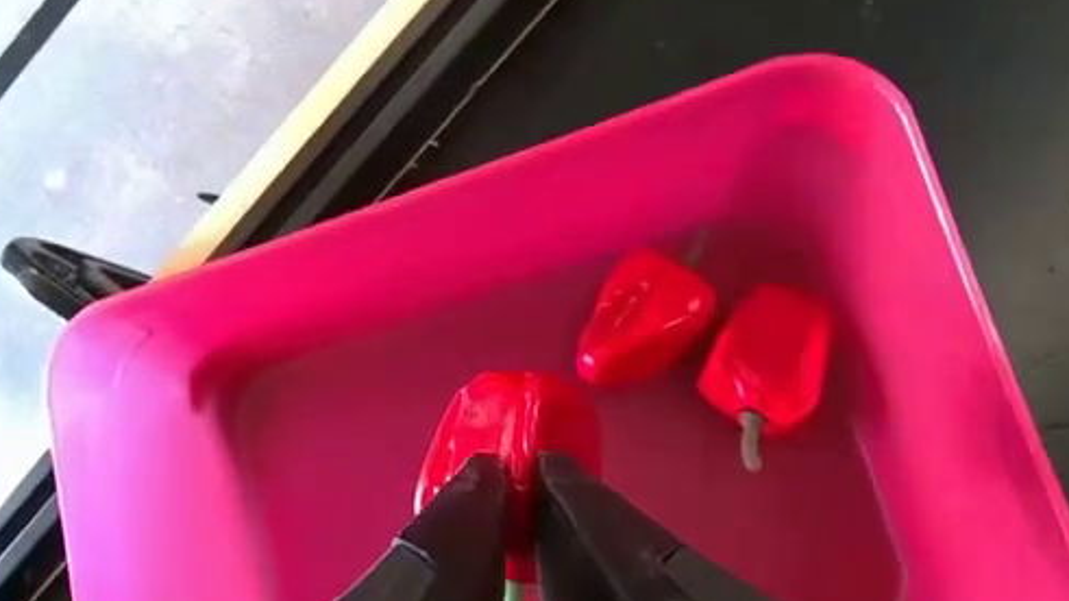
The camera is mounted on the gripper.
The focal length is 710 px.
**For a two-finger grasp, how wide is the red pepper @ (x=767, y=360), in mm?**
approx. 33 mm

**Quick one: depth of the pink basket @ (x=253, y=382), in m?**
approx. 0.205 m

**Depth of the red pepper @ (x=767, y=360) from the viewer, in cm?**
approx. 16.2 cm

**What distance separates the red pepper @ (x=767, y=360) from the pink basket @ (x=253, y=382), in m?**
approx. 0.138 m

